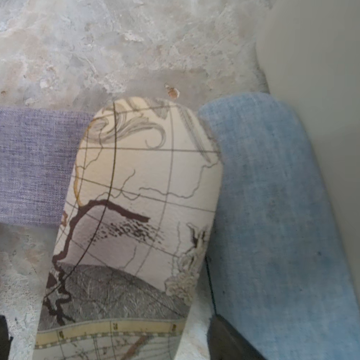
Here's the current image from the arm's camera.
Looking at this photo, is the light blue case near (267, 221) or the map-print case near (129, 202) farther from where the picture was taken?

the light blue case

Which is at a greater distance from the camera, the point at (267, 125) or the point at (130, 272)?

the point at (267, 125)

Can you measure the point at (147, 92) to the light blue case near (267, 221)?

0.110 m

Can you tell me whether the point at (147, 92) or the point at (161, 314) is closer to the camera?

the point at (161, 314)

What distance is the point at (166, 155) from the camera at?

0.095 m

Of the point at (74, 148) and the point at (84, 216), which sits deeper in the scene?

the point at (74, 148)

